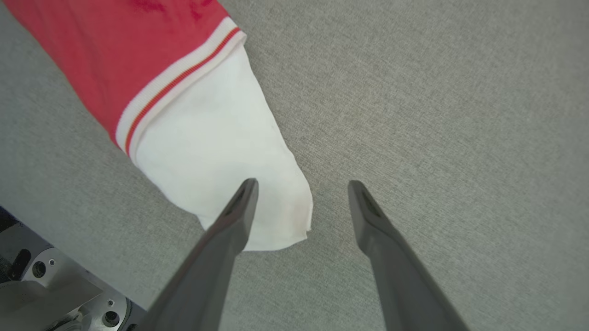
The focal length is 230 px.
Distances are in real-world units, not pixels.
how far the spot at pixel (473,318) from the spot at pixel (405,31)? Around 21.0 cm, point to point.
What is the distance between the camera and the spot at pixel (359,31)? I'd say 15.0 cm.
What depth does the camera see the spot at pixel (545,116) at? I'd estimate 15.9 cm.
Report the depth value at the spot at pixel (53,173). 15.2 cm.
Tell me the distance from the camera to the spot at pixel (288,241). Around 13.9 cm.
